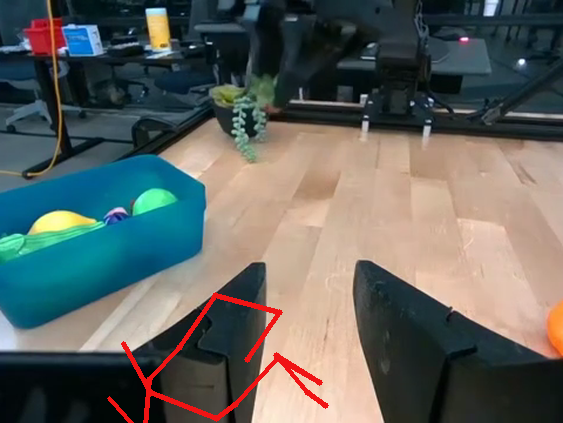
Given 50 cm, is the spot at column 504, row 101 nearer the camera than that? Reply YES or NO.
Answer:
NO
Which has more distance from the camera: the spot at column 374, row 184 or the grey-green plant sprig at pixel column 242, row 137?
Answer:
The grey-green plant sprig at pixel column 242, row 137
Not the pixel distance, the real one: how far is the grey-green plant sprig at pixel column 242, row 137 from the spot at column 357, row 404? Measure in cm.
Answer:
45.2 cm
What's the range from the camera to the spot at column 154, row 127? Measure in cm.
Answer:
63.6 cm
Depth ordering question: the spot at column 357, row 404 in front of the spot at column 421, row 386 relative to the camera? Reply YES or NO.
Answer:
NO
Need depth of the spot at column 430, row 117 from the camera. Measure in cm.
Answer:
66.4 cm
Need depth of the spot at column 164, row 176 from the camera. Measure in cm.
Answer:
40.2 cm
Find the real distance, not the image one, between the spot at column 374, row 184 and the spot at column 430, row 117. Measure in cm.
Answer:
25.4 cm
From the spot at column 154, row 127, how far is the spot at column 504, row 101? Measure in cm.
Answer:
58.1 cm
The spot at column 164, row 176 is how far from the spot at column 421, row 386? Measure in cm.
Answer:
37.2 cm
